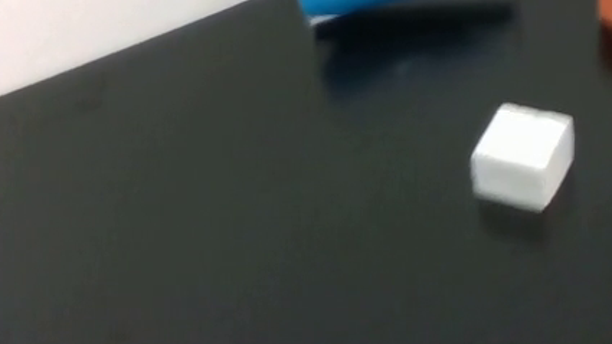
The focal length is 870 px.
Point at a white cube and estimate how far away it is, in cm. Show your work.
Position in the image: (523, 154)
Endpoints: (512, 204), (531, 110)
Apparent size = sqrt((531 - 512)^2 + (204 - 110)^2) = 96 px
Physical size ≈ 4.6 cm
Depth = focal length * physical size / apparent size = 870 * 4.6 / 96 = 41.7 cm
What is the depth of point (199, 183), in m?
0.488
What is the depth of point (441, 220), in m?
0.425
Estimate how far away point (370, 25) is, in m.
0.564
